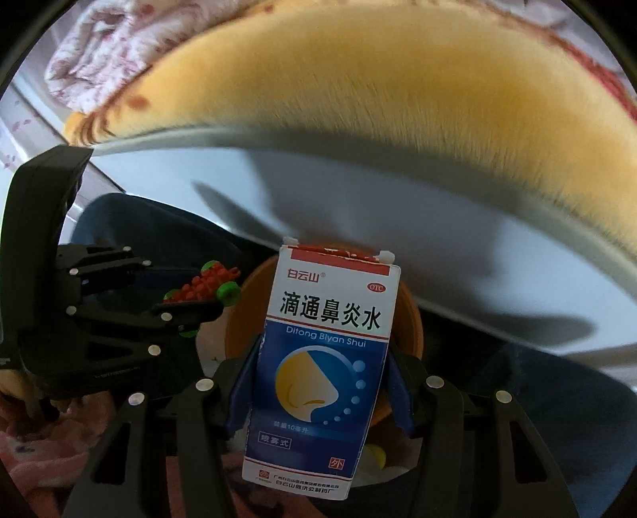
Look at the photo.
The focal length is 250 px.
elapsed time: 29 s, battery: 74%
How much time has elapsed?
29 seconds have elapsed.
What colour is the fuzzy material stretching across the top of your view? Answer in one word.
Yellow
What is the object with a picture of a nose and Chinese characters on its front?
It is a box of nasal medicine.
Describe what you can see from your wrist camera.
A box with Chinese writing is held upright between two dark gripper fingers in the middle of the view. Behind it are a round orange-brown container, dark blue fabric and a cluster of small red and green pieces. A fuzzy yellow cover lies over a pale curved edge at the top, with a patterned white and pink cloth in the upper left.
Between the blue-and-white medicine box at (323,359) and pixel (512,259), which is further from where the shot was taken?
pixel (512,259)
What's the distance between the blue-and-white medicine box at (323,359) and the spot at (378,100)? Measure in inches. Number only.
4.5
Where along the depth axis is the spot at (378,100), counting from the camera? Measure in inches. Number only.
3.4
